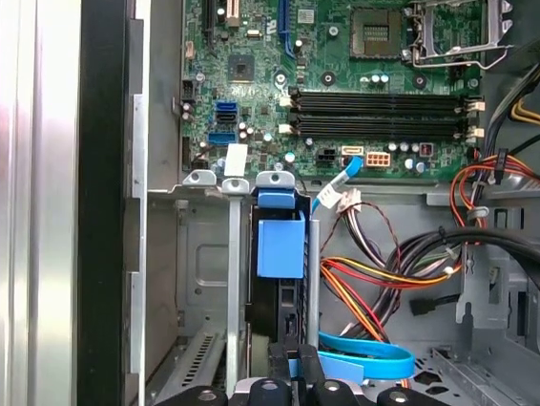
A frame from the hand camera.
The point at <321, 93> and the point at <448, 275>: which is further from the camera?
the point at <321, 93>
Ranking the point at <513, 135> and the point at <83, 28> by distance from the camera, which comes out farther?
the point at <513, 135>
Work out how far the point at <92, 48> is from the camera's viewpoint.
0.154 meters
Give me the difference in range between the point at <456, 220> and the point at <144, 160>, the first being farther.
0.140 meters
